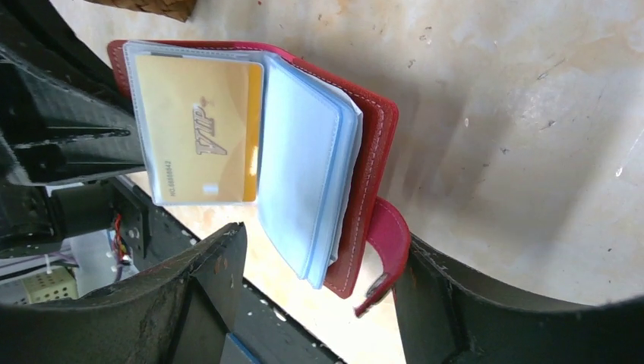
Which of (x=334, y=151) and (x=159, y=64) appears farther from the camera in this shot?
(x=159, y=64)

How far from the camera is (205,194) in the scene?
0.598ft

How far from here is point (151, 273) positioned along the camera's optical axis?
8.9 cm

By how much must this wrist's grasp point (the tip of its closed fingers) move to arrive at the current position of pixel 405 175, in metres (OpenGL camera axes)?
(0.045, 0.025, -0.010)

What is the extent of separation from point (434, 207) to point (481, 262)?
31 mm

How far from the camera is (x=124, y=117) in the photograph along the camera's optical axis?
6.29 inches

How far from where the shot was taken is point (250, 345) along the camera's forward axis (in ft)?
0.931

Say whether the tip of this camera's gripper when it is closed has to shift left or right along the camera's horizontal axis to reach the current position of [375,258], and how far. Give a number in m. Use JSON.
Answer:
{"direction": "right", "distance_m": 0.033}

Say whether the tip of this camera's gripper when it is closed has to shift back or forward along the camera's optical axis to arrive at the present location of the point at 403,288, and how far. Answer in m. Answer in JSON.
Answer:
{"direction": "back", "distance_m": 0.030}

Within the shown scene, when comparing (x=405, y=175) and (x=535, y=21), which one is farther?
(x=405, y=175)

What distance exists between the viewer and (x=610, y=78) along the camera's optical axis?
105mm

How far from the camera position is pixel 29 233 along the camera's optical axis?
1.136ft

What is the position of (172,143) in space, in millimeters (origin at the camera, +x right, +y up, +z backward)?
(-74, 20, -163)

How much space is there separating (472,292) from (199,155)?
14.2cm

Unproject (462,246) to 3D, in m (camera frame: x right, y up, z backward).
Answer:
(0.063, -0.028, -0.147)

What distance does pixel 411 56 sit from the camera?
0.481ft

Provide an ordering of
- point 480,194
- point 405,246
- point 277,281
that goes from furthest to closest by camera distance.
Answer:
1. point 277,281
2. point 480,194
3. point 405,246

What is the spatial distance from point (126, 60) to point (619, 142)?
0.191m

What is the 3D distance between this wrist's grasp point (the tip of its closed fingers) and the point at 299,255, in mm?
19

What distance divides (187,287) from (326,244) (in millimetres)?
68

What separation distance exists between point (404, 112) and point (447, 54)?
0.100ft

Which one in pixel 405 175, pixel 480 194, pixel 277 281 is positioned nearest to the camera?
pixel 480 194

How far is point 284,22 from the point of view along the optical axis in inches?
7.56

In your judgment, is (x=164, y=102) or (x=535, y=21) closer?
(x=535, y=21)

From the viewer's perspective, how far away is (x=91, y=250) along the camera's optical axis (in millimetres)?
586

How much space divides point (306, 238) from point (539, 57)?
0.116 metres

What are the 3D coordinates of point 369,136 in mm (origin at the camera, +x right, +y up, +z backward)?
(17, 18, -121)
